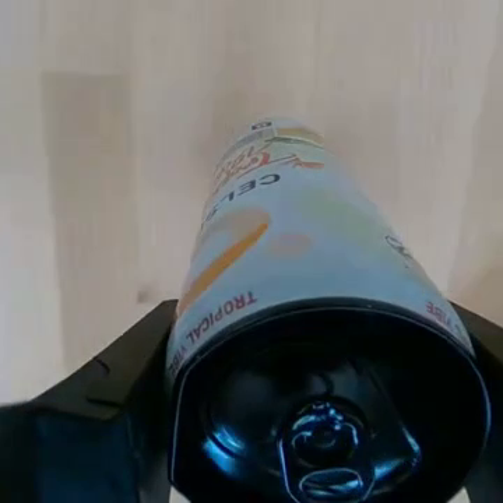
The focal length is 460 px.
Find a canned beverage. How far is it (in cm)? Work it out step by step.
Pixel: (327, 384)
Edge pixels: (177, 313), (450, 306)
Size in pixels = √((450 − 177)² + (313 − 306)²) = 273 px
Actual size ≈ 4.9 cm
Depth = focal length × actual size / size in pixels = 460 × 4.9 / 273 = 8.3 cm
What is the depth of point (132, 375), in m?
0.073
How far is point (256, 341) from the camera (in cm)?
7.3
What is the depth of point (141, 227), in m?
0.267
